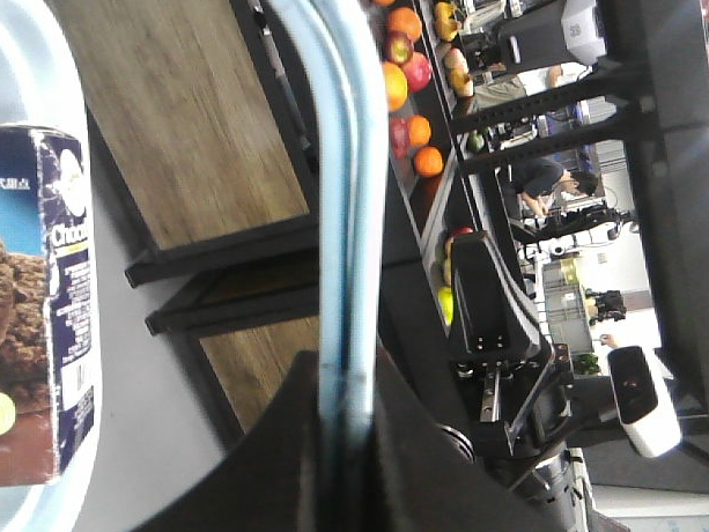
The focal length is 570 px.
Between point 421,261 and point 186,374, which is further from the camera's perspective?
point 186,374

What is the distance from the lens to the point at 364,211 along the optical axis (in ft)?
0.291

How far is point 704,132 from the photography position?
1.151 m

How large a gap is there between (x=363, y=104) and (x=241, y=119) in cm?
108.3

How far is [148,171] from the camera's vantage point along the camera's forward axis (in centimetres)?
122.4

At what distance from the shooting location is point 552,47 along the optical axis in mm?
2478

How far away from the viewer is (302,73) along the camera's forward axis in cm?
99.0

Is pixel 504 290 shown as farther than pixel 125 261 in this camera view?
No

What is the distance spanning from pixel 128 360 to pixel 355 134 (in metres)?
1.383

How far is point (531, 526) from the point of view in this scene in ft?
0.205

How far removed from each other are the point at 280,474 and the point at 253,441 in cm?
1.0

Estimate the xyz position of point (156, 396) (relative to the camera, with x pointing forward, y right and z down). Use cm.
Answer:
(140.3, -48.2, 31.7)

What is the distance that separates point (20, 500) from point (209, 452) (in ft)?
4.500

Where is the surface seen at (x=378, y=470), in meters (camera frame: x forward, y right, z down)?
(0.078, 0.003, 0.027)

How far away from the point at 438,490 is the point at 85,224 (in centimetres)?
19.1

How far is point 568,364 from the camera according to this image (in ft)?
1.154

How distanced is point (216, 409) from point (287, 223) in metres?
0.609

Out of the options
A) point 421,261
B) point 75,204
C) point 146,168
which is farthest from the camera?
point 146,168

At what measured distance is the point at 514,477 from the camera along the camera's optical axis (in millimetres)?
355

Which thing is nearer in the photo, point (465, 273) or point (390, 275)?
point (465, 273)

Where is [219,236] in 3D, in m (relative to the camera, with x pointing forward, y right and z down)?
(1.244, -0.296, -0.065)

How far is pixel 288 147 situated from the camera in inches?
43.26

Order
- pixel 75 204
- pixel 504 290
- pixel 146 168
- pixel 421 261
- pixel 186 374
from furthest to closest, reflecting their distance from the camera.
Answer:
pixel 186 374
pixel 146 168
pixel 421 261
pixel 504 290
pixel 75 204
